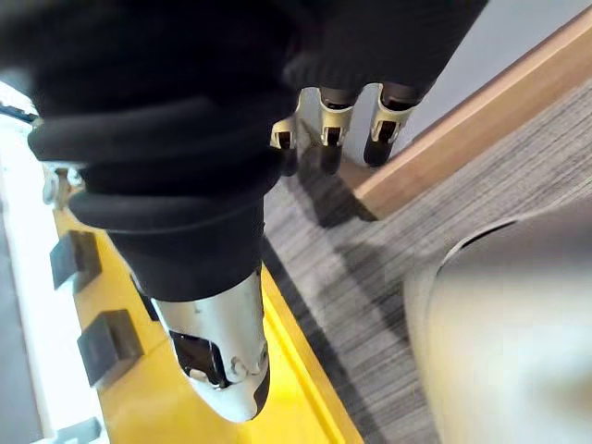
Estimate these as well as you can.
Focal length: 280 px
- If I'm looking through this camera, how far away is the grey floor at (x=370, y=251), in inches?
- 22.8 inches.
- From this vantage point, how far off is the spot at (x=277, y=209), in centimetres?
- 69.2 centimetres.
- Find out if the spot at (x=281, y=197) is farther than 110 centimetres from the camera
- No.
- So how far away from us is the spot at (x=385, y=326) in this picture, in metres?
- 0.550 metres.
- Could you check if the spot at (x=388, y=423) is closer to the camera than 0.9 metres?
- Yes.
